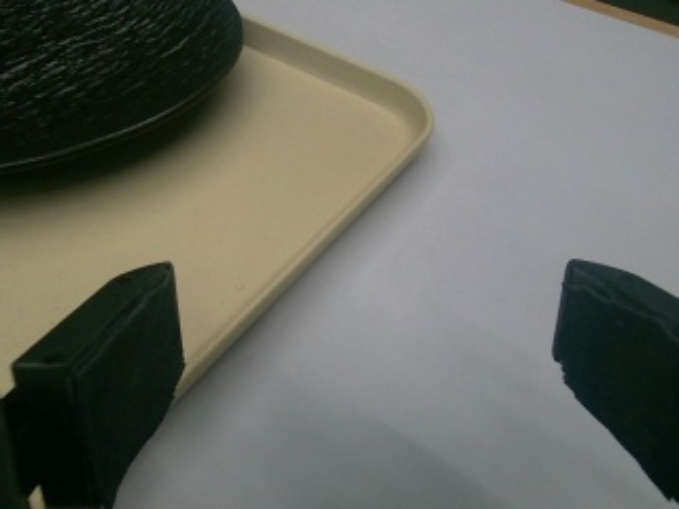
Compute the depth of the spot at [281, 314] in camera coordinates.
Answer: 5.7 in
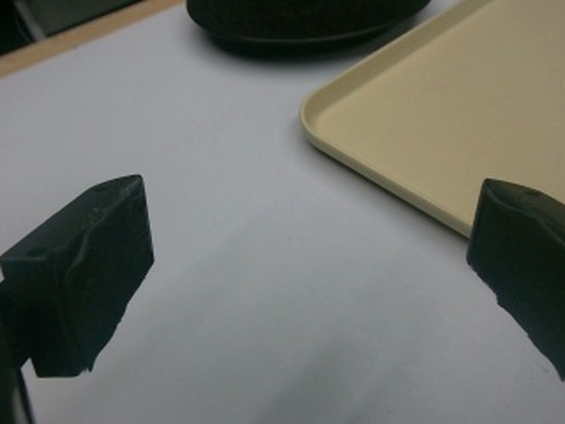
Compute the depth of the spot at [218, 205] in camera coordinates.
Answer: 7.5 in
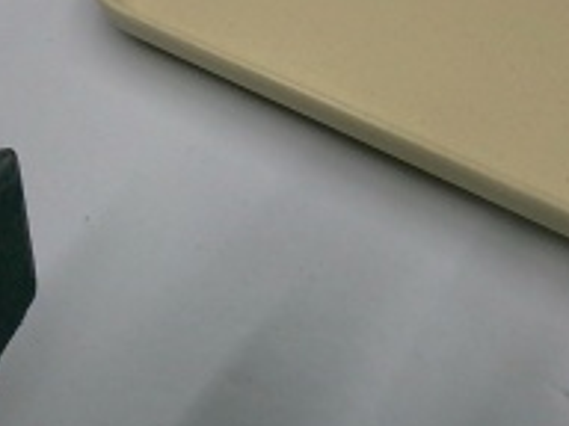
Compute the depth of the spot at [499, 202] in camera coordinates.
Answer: 5.6 in
